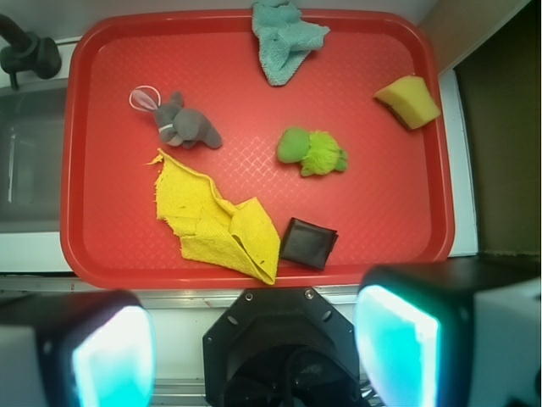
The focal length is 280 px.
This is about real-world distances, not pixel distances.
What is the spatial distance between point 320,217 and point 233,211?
0.099 meters

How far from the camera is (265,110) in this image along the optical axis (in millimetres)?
323

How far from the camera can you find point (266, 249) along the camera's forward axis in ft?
0.954

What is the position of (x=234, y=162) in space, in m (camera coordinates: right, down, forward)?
(-0.027, -0.051, 0.319)

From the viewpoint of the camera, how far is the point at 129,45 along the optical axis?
1.083 feet

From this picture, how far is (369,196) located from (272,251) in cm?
13.0

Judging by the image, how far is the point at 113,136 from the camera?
0.323 metres

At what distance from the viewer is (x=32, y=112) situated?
1.097 ft

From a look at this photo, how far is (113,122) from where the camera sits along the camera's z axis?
1.063ft

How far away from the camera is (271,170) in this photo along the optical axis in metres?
0.319

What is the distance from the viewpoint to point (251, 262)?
285 millimetres

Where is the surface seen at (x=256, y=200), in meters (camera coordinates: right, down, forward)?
(-0.001, -0.008, 0.300)

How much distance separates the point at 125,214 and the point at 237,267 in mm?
143

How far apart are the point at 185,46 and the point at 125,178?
0.567 feet

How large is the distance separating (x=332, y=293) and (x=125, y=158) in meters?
0.283

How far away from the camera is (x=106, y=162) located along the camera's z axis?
321 millimetres

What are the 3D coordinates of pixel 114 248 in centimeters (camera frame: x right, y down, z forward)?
(-16.2, 4.7, 31.3)

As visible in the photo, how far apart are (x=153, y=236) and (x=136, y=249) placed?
0.079 feet
